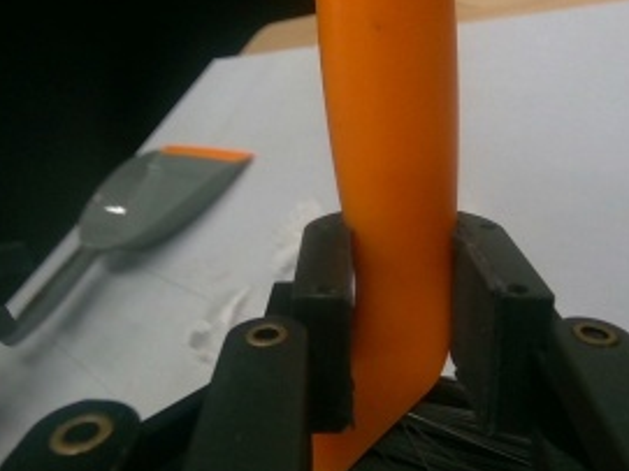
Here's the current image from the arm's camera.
Point to the dustpan.
Answer: 158,196
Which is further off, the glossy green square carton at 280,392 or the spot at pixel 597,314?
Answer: not in this picture
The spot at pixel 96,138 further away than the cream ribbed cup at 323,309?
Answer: no cream ribbed cup in view
At which pixel can you see the hand brush, and how far away, in mm?
Answer: 391,124, 85 millimeters
Find the distance between the spot at pixel 286,328 and the camera.
Answer: 74 millimeters
